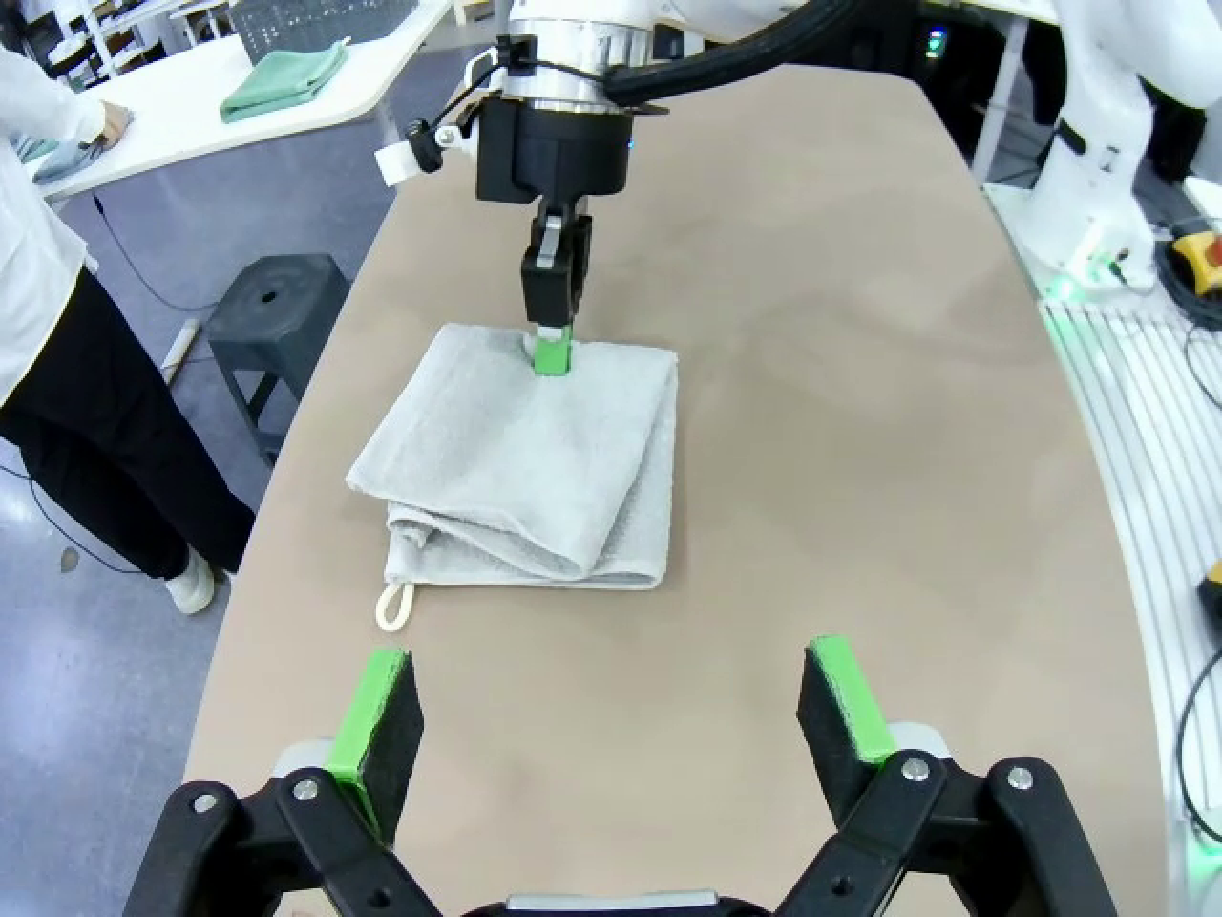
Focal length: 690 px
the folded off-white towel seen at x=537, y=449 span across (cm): 19.6
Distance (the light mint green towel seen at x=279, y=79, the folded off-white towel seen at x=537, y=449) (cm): 83.9
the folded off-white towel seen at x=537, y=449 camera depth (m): 0.428
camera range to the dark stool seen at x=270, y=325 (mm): 1255
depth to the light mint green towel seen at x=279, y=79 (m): 0.840
